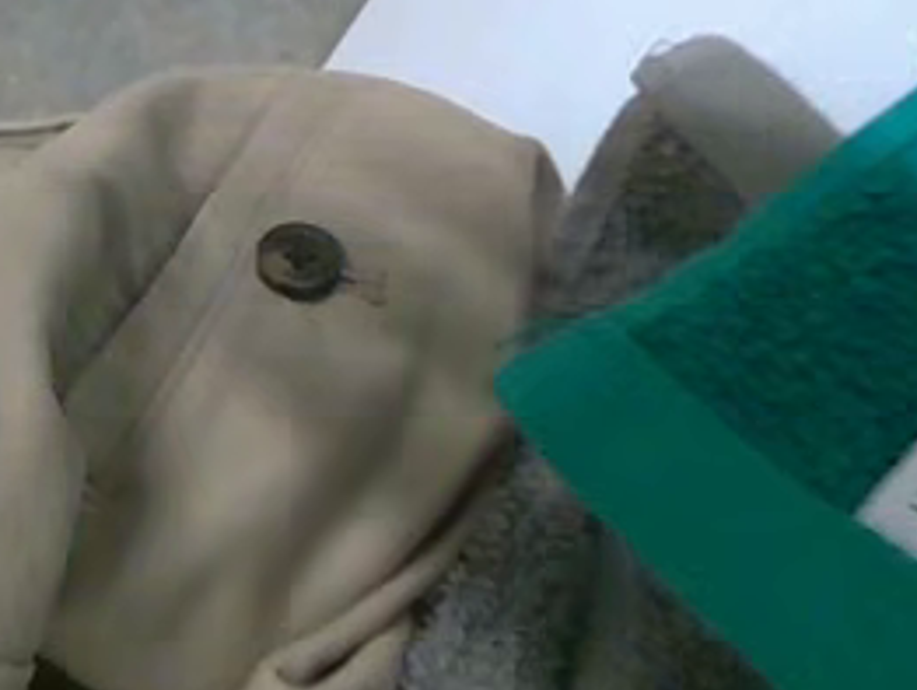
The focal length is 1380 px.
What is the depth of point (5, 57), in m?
0.537
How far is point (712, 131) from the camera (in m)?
0.226
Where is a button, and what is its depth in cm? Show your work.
Pixel: (302, 260)
Edges: (261, 248), (344, 276)
Span in the image = √((344 - 261)² + (276 - 248)²) = 88 px
Actual span ≈ 1.5 cm
Distance from the camera = focal length · actual span / span in the image = 1380 · 1.5 / 88 = 23.5 cm
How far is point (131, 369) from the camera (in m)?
0.206
